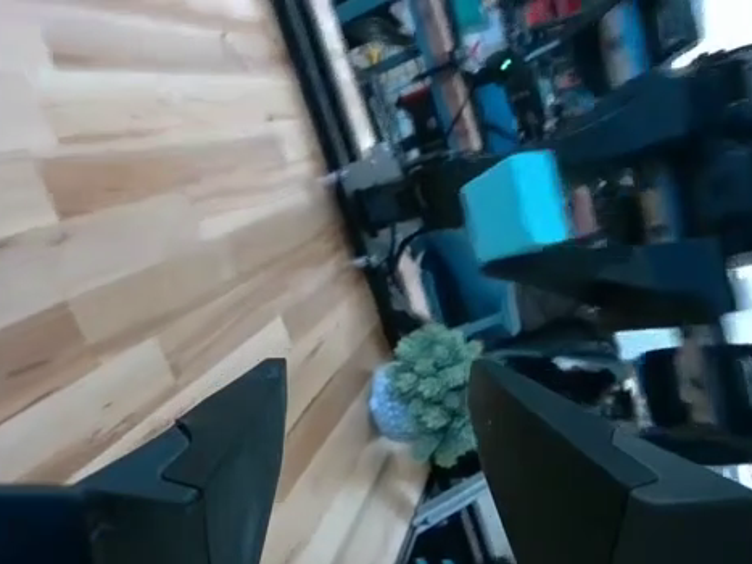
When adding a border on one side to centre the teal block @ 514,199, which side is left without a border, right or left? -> left
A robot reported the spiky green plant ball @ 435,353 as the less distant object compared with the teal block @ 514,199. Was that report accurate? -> no
